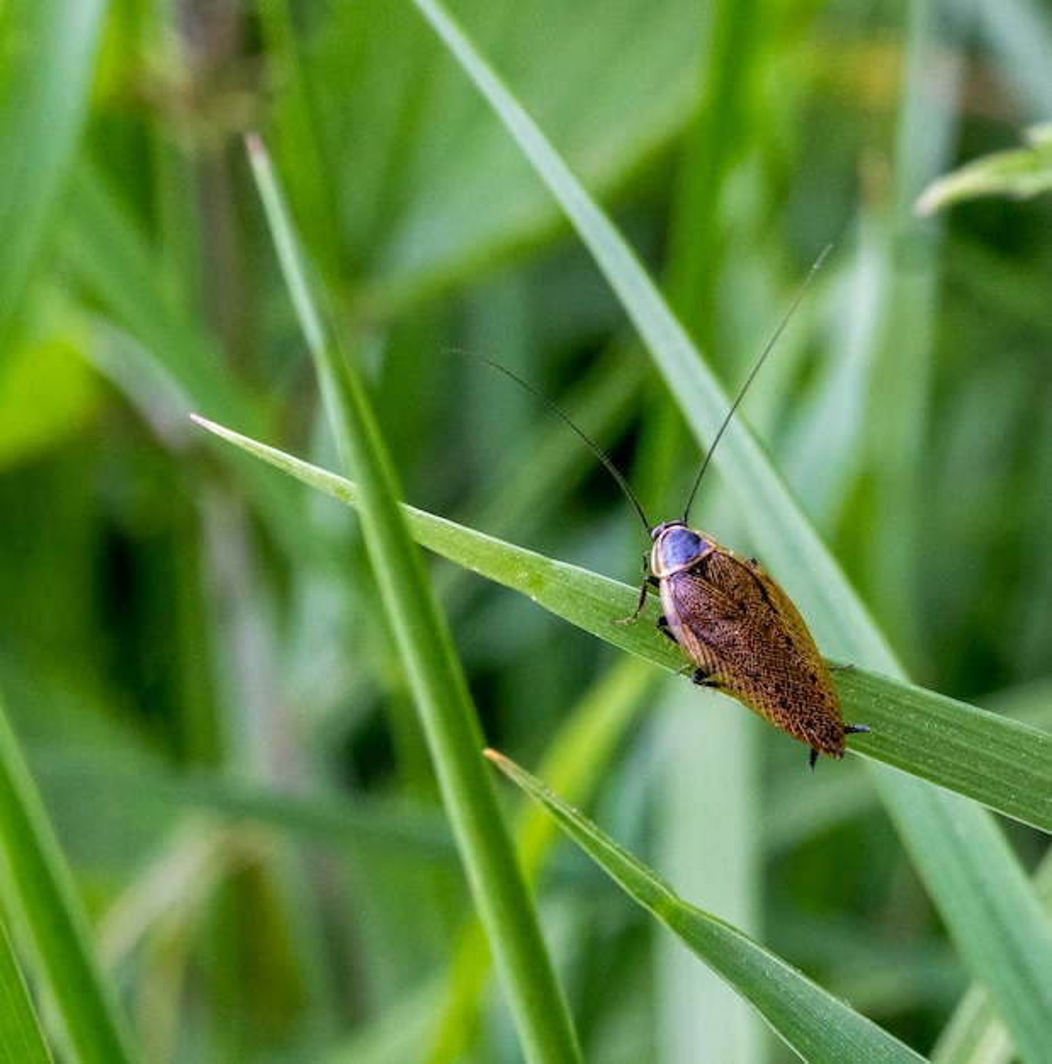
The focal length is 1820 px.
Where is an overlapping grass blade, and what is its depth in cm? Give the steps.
Location: (729, 949)
Opposite edges: (488, 755), (920, 1058)
Size in pixels = sqrt((920 - 488)**2 + (1058 - 755)**2) = 528 px
Real size ~ 1.7 cm
Distance from the camera = focal length * real size / size in pixels = 1820 * 1.7 / 528 = 5.9 cm
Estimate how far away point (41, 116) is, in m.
0.08
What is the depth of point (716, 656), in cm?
8.0
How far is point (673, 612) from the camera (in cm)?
8.1
